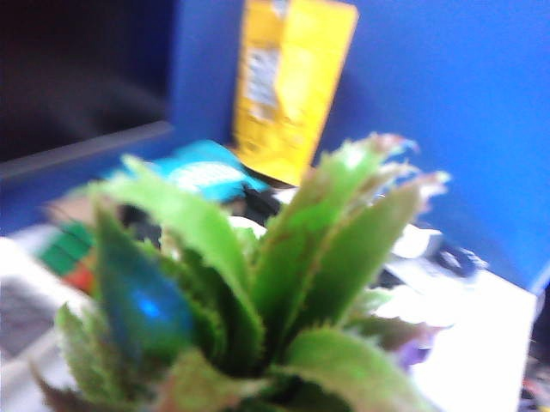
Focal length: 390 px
Give the depth of the point at <486, 390> relative to the camera. (Unit: inches) Leave out the unit. 17.7
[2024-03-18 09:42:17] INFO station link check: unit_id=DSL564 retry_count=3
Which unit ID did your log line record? DSL564
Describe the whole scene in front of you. A plant with thick, toothed green leaves fills the foreground, with a shiny blue object among the leaves on the left. Behind it is a cluttered, blurry white surface with assorted items, including a light-blue packet and an upright yellow package. A blue wall or partition stands at the back, and part of a dark panel shows at the upper left.
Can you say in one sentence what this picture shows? It shows a close-up of a green plant with serrated leaves in front of a blurry, cluttered work surface and a blue partition.
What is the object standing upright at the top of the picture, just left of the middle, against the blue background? It is a yellow package with a pale label on it.
How far is the green leaves near <284, 275> from where the picture was taken? (Unit: inches) Leave out the unit. 3.6
